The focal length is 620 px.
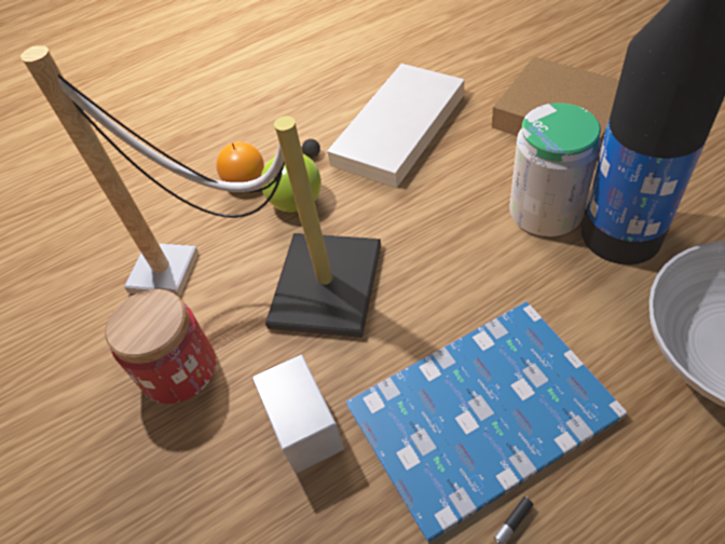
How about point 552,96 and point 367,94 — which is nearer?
point 552,96

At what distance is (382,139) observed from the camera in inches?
31.55

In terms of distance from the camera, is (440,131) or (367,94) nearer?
(440,131)

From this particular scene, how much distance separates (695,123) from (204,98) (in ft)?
2.230

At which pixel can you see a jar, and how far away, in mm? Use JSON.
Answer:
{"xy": [161, 345], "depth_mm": 561}

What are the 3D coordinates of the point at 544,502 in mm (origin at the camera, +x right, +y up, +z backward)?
(157, -198, -533)

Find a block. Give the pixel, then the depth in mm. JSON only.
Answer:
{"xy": [298, 413], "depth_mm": 545}

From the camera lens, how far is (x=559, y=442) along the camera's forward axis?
1.816 feet

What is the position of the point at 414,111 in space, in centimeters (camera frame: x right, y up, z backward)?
(7.0, 21.3, -82.9)

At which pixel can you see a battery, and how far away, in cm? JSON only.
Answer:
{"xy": [514, 520], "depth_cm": 51.7}

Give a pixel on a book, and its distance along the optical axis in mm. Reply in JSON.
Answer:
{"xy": [481, 417], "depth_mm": 576}

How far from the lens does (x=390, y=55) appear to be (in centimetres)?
95.8

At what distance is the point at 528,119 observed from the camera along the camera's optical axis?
0.642 meters

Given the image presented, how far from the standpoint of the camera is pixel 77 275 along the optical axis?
75.1 centimetres

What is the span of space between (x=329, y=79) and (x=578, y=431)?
625mm

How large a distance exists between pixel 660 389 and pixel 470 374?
0.179 meters

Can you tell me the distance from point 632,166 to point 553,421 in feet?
0.808

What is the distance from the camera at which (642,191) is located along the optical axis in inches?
23.14

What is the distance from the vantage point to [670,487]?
1.735 ft

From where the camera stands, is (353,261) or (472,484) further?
(353,261)

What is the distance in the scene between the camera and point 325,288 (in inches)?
26.78
